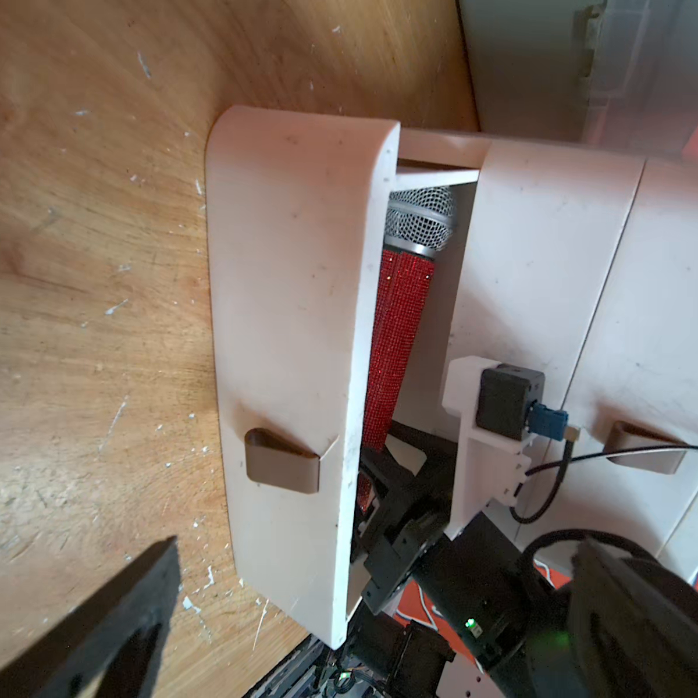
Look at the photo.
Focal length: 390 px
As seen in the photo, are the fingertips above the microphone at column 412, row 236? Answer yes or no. No.
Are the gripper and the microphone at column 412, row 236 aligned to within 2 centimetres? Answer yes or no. no
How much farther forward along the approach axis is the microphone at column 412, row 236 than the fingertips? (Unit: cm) Looks like 18.7 centimetres.
